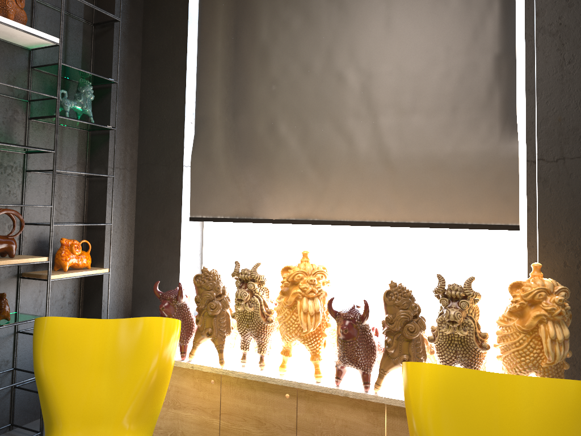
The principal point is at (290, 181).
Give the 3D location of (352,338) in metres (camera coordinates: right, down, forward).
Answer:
(0.29, 0.74, 2.36)

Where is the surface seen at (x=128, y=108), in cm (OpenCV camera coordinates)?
(-123, -56, 380)

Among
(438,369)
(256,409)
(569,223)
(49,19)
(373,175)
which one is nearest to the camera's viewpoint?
(438,369)

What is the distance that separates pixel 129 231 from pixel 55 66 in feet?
4.20

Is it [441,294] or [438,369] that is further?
[441,294]

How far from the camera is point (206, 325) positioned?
275cm

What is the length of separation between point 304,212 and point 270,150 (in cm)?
47

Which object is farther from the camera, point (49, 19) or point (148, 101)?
point (148, 101)

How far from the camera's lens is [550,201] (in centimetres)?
247

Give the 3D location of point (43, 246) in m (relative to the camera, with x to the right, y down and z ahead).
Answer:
(-1.64, 0.43, 3.32)

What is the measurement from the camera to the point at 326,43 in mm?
3276

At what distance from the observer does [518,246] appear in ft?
9.74

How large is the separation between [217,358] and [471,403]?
167cm

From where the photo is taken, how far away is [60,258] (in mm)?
3240

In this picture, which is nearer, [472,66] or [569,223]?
[569,223]

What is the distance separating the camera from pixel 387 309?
7.66 ft

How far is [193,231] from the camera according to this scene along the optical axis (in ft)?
12.5

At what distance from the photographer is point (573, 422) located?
1.45 metres

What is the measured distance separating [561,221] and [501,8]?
4.09 feet

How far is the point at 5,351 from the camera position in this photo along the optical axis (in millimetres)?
3073

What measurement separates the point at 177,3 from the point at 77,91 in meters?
1.02

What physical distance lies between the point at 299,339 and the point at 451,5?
6.83 feet

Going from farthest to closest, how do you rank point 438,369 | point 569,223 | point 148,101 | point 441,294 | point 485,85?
point 148,101 > point 485,85 > point 569,223 > point 441,294 > point 438,369
